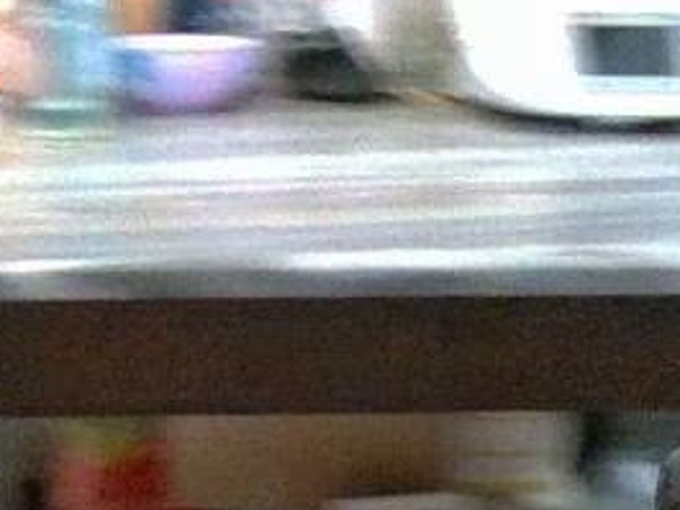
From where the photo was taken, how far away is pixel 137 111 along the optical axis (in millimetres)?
938

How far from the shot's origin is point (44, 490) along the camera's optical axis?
106.2 cm

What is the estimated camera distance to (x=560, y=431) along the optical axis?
1.12 meters

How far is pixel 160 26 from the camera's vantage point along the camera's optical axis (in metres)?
1.07

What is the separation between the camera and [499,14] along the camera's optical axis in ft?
3.00

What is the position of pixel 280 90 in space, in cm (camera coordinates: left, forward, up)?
(6.1, 106.0, 15.9)

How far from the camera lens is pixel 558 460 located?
1.14m

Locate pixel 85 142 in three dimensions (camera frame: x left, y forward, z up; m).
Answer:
(0.196, 0.806, 0.086)

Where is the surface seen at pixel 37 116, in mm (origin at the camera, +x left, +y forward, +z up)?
(234, 806, 106)

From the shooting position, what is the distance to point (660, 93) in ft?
2.93

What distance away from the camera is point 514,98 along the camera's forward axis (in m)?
0.89

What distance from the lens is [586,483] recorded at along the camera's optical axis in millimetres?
1157
